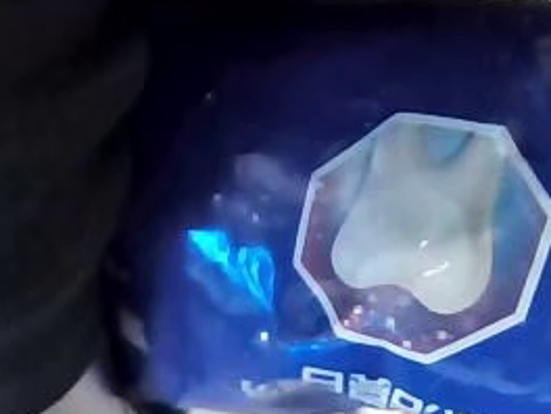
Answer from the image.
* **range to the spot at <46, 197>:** 6 cm
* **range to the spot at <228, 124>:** 8 cm
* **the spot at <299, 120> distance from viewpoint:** 8 cm
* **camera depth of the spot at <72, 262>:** 7 cm
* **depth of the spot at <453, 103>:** 8 cm
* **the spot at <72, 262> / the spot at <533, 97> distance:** 5 cm
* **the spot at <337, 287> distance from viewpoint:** 8 cm
